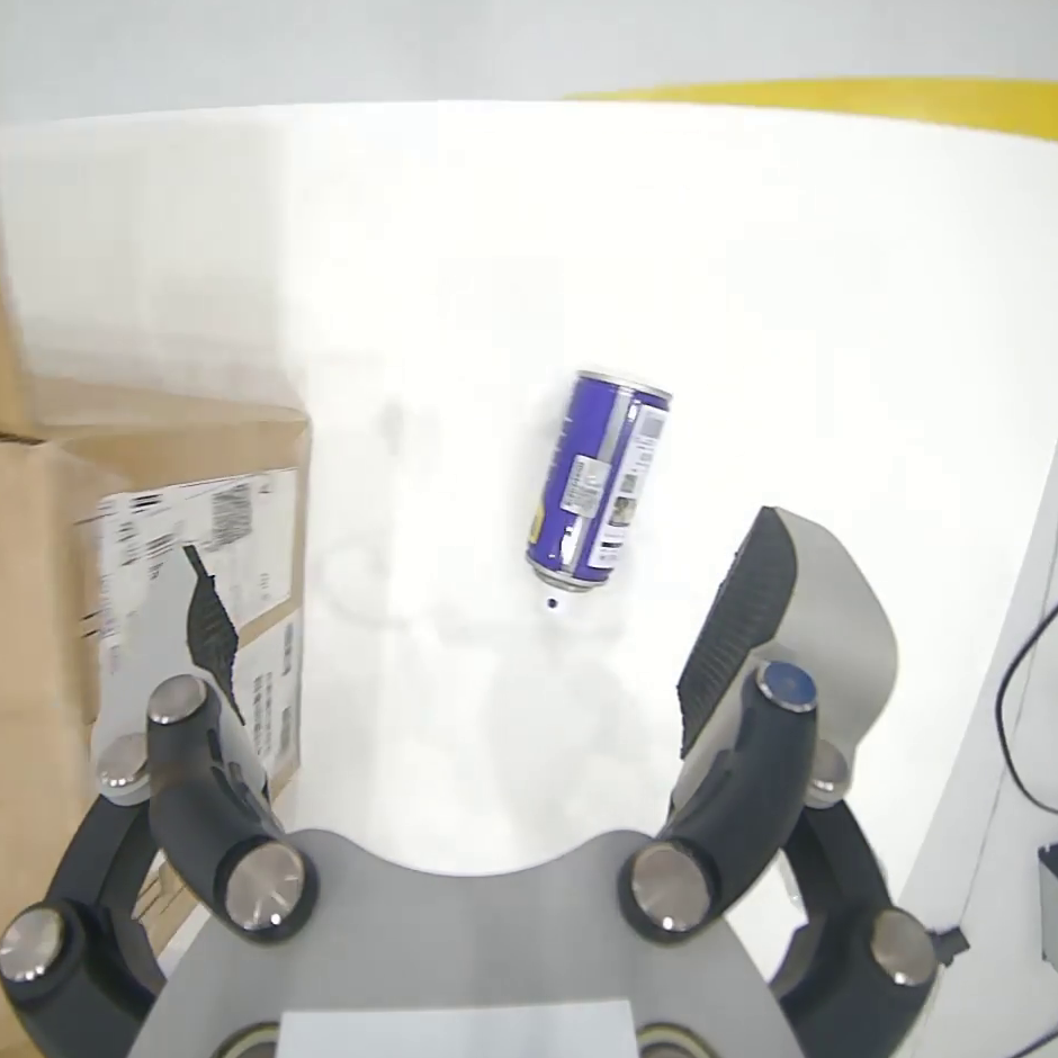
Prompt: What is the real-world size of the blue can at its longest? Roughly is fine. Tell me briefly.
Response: 10 cm.

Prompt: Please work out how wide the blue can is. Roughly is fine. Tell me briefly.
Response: 4 cm, roughly.

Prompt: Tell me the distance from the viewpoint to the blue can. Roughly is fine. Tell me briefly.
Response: The depth is 23 cm.

